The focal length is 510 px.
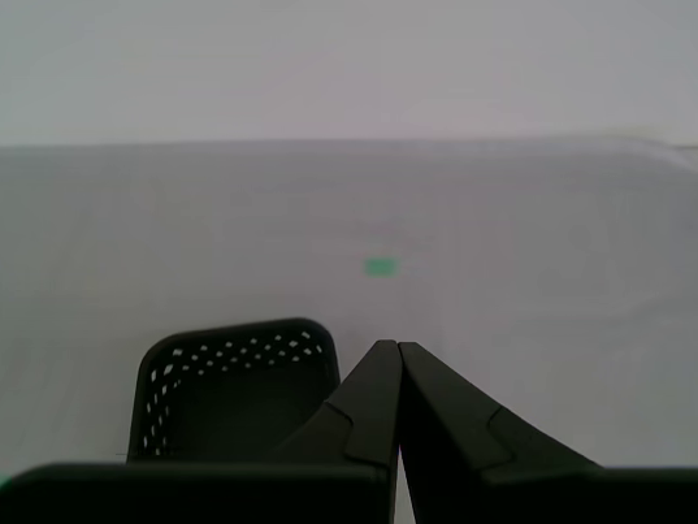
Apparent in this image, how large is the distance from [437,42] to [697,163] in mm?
309

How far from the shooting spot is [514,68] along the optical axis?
1.586 ft

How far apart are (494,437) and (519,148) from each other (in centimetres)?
53.6

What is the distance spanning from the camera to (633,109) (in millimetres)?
511

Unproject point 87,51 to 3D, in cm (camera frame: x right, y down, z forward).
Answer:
(-24.9, -20.0, 48.1)

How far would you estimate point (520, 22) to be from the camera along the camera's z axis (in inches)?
17.65

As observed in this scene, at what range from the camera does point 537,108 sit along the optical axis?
20.45 inches

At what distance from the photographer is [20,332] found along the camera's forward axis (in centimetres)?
43.9

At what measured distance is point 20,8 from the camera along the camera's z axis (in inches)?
17.60

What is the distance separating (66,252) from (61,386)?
0.150 m

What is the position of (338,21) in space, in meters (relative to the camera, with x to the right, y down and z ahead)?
(-0.009, -0.217, 0.456)

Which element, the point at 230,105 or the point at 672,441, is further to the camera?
the point at 230,105

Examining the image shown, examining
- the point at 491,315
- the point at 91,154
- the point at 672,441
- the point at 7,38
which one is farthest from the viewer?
the point at 91,154

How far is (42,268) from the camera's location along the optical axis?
484 millimetres

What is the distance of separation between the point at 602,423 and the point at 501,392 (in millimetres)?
75

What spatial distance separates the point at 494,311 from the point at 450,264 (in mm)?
62

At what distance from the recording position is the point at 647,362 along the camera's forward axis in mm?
397

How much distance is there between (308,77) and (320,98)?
0.026 m

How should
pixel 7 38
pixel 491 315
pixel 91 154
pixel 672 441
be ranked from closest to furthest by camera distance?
pixel 672 441
pixel 491 315
pixel 7 38
pixel 91 154

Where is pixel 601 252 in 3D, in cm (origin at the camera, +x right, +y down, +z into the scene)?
(23.5, -0.8, 46.7)

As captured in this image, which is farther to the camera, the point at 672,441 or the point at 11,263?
the point at 11,263

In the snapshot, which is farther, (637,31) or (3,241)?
(3,241)

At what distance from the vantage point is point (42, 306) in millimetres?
456
